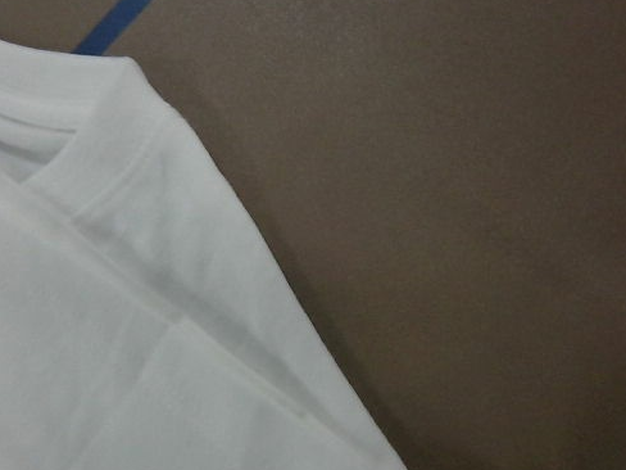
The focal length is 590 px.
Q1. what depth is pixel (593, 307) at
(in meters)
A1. approx. 0.156m

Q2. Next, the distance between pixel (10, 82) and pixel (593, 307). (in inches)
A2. approx. 8.0in

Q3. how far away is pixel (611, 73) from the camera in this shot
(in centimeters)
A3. approx. 16.4cm

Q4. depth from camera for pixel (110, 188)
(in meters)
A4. approx. 0.194m

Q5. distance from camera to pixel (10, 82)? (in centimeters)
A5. approx. 21.2cm

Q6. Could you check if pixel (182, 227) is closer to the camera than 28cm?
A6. yep

